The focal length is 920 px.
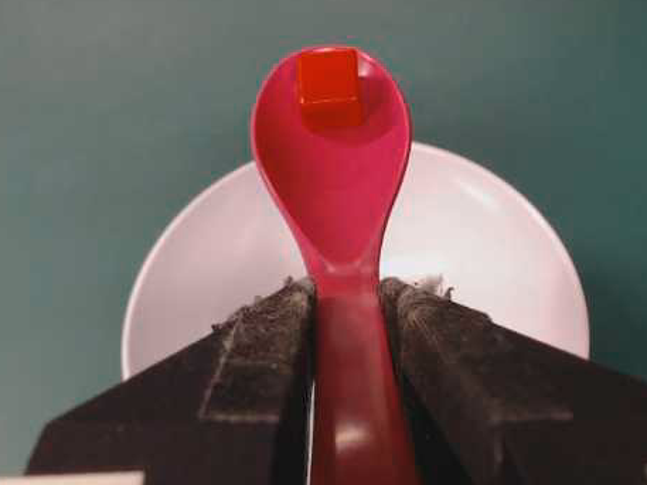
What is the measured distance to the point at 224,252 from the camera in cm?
34.8

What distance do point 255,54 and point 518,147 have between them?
14.1 centimetres

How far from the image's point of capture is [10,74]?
0.473 m

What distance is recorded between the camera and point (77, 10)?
1.624ft

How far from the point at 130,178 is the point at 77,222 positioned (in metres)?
0.033

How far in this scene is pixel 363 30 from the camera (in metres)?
0.468

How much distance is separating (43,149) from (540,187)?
0.234 meters

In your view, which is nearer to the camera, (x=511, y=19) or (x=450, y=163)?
(x=450, y=163)

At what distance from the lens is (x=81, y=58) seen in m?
0.475

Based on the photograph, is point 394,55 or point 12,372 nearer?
point 12,372

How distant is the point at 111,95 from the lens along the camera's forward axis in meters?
0.459

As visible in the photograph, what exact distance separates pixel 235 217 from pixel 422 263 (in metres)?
0.075

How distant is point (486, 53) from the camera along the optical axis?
1.484 feet

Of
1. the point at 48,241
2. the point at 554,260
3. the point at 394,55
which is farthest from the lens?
the point at 394,55

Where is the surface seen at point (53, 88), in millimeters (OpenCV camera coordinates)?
(-137, -78, 465)

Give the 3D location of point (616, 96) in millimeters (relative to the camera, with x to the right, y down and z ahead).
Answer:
(135, -67, 431)

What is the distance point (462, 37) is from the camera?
460 mm

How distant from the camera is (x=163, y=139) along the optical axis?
441mm

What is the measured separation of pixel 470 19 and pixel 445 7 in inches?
0.59

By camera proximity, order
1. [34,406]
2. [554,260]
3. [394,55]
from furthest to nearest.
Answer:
[394,55] > [34,406] > [554,260]

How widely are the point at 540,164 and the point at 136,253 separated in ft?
0.602

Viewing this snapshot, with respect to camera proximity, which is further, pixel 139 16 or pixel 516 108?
pixel 139 16

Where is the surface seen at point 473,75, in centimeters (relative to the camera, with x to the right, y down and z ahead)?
(7.2, -8.0, 44.5)
